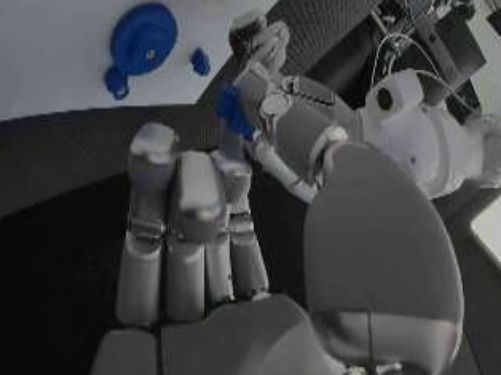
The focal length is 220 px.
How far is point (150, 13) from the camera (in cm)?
13.2
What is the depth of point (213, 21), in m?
0.204
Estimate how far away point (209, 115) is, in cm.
41.4
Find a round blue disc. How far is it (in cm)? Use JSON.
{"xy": [144, 37], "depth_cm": 13.8}
